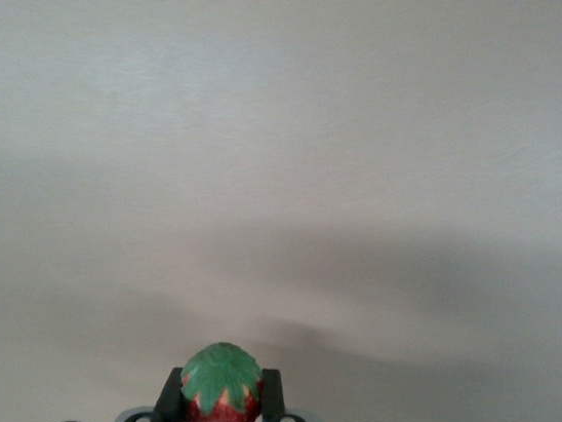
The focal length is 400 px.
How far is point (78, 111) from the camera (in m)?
0.209
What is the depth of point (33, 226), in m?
0.225
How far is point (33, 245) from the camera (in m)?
0.228
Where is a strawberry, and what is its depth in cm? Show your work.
Location: (221, 377)
Edges: (183, 394), (261, 389)
Size in pixels = sqrt((261 - 183)^2 + (394 - 389)^2) = 78 px
Physical size: about 2.6 cm
Depth = focal length * physical size / size in pixels = 400 * 2.6 / 78 = 13.3 cm
